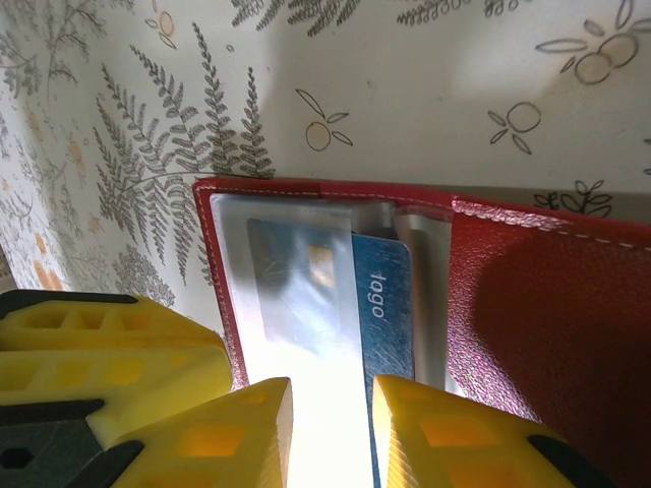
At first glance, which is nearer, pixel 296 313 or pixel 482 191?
pixel 482 191

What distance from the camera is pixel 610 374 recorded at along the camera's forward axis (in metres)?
0.072

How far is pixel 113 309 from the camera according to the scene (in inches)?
4.96

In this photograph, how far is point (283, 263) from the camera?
4.74 inches

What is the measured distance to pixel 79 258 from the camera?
0.283 metres

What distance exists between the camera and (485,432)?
0.065 metres

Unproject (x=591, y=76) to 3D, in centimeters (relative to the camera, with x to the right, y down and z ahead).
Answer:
(4.5, -2.8, 6.7)

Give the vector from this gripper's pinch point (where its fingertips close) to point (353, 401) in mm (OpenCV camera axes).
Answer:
(7, 13, 29)

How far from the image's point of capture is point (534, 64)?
7.1 centimetres

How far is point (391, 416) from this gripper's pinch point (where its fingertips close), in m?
0.025

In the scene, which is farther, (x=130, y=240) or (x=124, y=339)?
(x=130, y=240)

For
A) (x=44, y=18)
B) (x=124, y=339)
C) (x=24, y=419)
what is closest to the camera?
(x=24, y=419)

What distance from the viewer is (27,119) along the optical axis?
0.255 metres

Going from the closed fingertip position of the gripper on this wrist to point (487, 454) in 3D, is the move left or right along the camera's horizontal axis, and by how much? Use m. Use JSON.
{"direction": "right", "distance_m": 0.023}

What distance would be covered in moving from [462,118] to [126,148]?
157 mm

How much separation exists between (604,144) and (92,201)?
0.816 feet

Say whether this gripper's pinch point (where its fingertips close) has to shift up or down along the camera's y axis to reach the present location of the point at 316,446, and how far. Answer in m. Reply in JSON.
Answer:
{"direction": "down", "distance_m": 0.041}

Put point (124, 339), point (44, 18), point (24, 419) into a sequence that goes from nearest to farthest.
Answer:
point (24, 419)
point (124, 339)
point (44, 18)

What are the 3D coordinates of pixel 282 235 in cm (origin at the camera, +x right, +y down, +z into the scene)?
(-1.3, -0.2, 11.6)

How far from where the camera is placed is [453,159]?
0.086 meters

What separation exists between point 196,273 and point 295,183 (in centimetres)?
8.5

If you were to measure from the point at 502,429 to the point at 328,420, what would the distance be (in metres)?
0.085

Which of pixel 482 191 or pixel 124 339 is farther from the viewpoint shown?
pixel 124 339

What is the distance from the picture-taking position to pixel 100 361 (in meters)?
0.103

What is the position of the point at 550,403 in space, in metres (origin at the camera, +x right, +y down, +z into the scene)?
(0.046, 0.033, 0.081)

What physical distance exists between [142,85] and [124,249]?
10.3 centimetres
